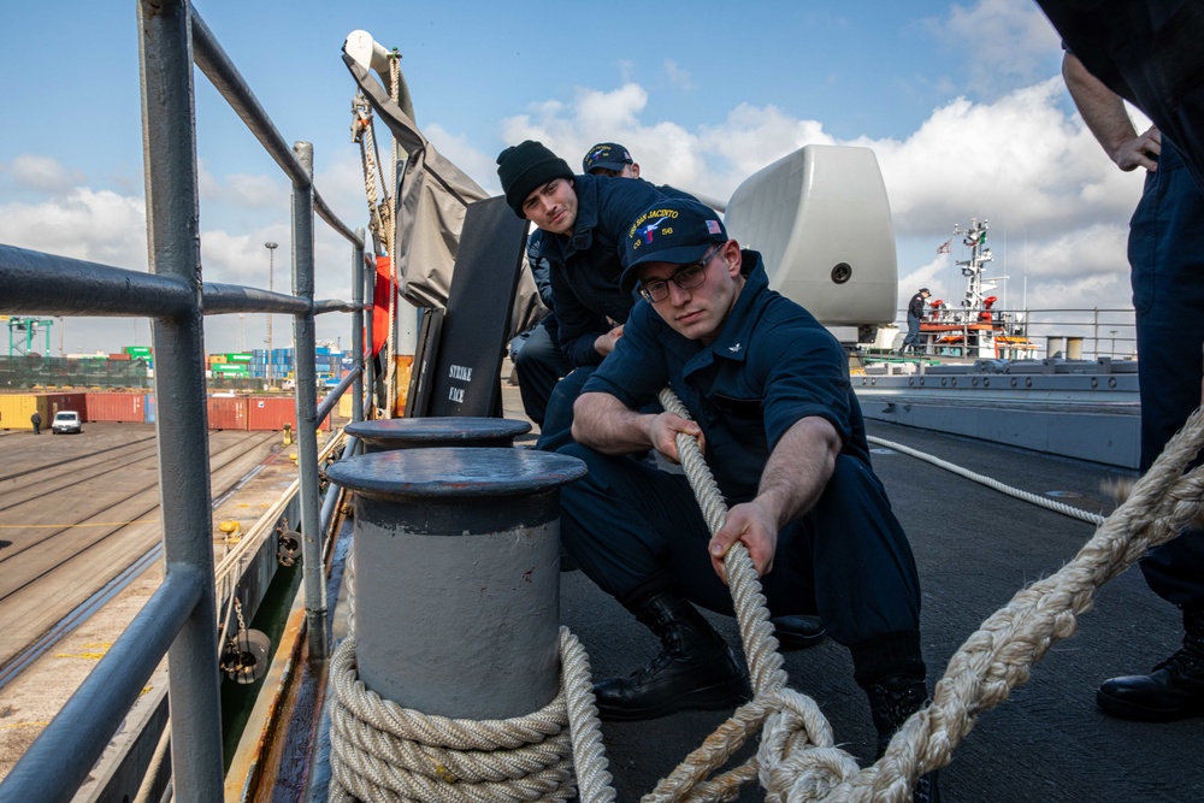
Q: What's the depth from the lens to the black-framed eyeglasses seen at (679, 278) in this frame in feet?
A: 5.7 feet
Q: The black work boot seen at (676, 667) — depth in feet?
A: 5.4 feet
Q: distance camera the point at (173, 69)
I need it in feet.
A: 3.5 feet
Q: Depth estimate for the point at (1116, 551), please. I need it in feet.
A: 3.5 feet
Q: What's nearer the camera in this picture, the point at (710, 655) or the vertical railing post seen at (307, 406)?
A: the point at (710, 655)
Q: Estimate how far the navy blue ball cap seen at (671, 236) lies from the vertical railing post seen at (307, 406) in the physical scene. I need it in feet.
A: 2.7 feet
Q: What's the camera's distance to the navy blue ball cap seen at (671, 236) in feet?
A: 5.6 feet
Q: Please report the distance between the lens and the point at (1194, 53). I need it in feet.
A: 2.7 feet
